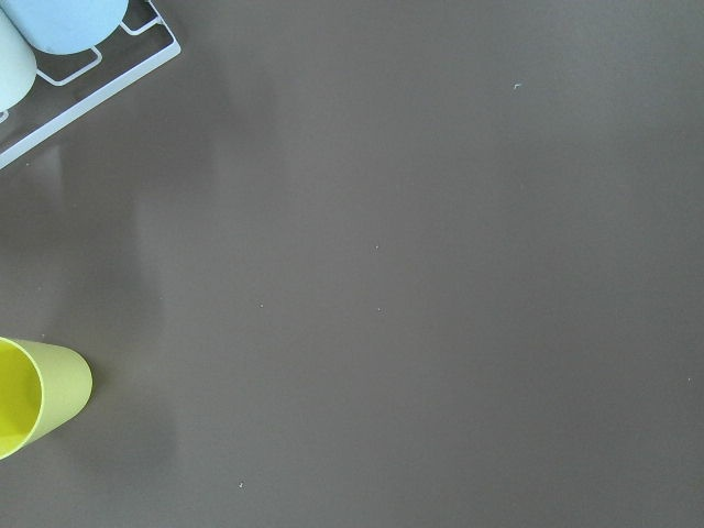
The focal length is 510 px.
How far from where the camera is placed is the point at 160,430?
385 millimetres

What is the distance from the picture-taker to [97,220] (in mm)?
404

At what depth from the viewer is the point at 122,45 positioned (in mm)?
419

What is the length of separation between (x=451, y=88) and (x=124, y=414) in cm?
36.3

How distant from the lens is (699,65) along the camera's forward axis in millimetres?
423

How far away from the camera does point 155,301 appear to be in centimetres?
39.7

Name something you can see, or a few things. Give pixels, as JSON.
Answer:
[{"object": "yellow cup", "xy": [34, 394]}]

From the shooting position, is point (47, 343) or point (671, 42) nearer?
point (47, 343)

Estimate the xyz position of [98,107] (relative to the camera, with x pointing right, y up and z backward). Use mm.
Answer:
(-207, 130, -416)

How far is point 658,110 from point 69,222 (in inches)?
19.04

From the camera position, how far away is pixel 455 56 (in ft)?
1.386

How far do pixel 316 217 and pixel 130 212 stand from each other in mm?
147

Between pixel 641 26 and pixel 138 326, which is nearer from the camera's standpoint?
pixel 138 326

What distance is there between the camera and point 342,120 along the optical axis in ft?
1.363

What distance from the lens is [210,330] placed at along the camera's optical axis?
39.4 cm

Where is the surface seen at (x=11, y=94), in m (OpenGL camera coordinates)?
(-0.219, 0.111, -0.327)

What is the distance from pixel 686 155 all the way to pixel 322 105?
29.9cm

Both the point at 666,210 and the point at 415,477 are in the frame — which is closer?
the point at 415,477
